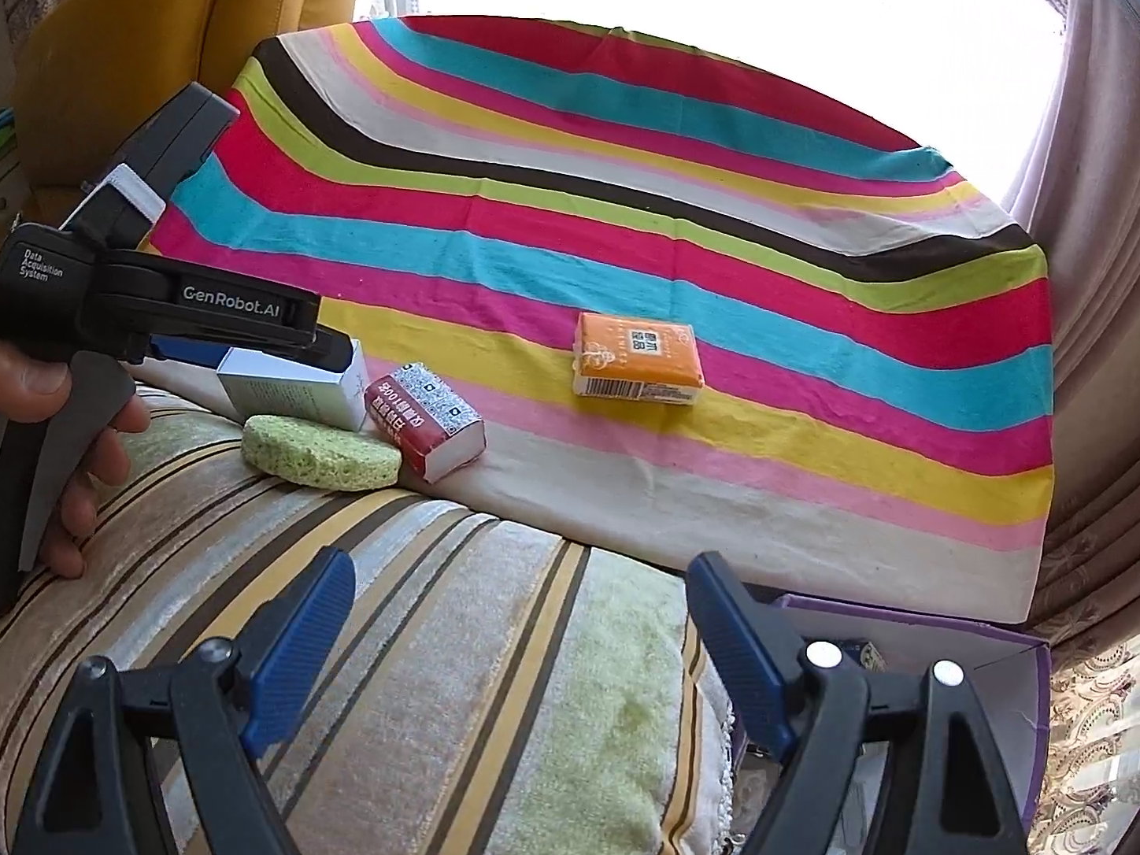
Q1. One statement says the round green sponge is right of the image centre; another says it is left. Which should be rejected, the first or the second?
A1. The first.

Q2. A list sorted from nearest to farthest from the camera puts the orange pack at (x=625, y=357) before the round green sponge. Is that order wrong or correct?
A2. Wrong.

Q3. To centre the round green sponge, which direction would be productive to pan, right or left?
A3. Left.

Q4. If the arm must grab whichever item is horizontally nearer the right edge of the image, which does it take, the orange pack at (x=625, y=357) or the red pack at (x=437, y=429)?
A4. The orange pack.

